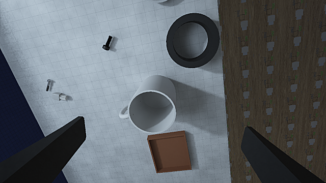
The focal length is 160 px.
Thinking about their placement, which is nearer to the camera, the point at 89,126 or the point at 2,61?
the point at 89,126

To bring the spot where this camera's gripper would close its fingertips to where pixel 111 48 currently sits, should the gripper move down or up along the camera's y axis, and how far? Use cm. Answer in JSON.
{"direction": "up", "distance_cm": 12.6}

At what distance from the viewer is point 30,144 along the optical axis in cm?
60.4

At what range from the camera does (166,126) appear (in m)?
0.310

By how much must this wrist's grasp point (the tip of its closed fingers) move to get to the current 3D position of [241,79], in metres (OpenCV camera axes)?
(0.617, -0.115, 1.164)

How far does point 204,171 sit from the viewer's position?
47.5cm

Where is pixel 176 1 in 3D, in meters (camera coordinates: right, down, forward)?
(0.029, -0.185, 0.332)

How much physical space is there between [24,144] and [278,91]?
1.586m

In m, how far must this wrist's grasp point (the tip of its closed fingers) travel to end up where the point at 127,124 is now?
0.357

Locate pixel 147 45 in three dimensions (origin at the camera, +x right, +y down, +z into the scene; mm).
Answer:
(-35, -103, 365)

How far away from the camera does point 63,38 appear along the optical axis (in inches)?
14.66

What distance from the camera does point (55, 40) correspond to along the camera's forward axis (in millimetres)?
375

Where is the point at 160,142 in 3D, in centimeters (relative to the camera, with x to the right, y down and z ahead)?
(-0.6, 14.4, 44.8)

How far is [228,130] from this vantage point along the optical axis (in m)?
1.422

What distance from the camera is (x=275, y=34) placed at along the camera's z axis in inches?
44.85

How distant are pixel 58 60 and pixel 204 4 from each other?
0.358 m

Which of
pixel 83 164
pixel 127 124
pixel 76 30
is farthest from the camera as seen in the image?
pixel 83 164

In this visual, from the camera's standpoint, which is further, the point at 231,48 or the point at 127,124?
the point at 231,48

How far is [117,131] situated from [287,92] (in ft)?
4.546

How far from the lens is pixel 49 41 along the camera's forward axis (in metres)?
0.377

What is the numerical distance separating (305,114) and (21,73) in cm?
179.8

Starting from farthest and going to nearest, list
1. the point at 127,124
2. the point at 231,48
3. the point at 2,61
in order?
the point at 231,48 > the point at 2,61 > the point at 127,124

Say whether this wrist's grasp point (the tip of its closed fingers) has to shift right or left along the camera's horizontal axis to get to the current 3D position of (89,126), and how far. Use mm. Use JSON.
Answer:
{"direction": "left", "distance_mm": 207}

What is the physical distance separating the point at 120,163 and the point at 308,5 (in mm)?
1468

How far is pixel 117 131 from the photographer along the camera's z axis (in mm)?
448

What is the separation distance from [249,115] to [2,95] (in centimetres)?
152.1
